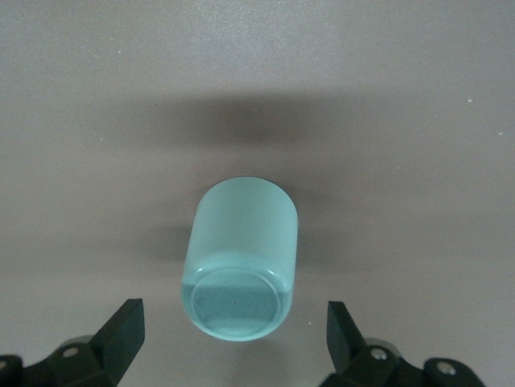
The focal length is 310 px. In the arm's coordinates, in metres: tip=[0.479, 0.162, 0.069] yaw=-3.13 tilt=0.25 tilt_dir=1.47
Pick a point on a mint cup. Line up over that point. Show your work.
Mint cup: at (242, 262)
Where the gripper would land: (239, 308)
Offset right in the picture ≈ 0.003 m
Offset up in the picture ≈ 0.033 m
Picture right, in the arm's axes = (cos(yaw), sin(yaw)) = (cos(-3.13), sin(-3.13)) = (-1.000, -0.012)
Picture up, in the arm's axes = (-sin(yaw), cos(yaw)) = (0.012, -1.000)
Move = offset right · picture right + offset up · picture up = 0.003 · (-1.000, -0.012) + 0.033 · (0.012, -1.000) = (-0.003, -0.033) m
Target = tip + move = (0.479, 0.162) + (-0.003, -0.033) = (0.476, 0.129) m
Length of the move = √((-0.003)² + (-0.033)²) = 0.033 m
Already lined up (within 0.02 m)? 0.033 ≥ 0.02, so no
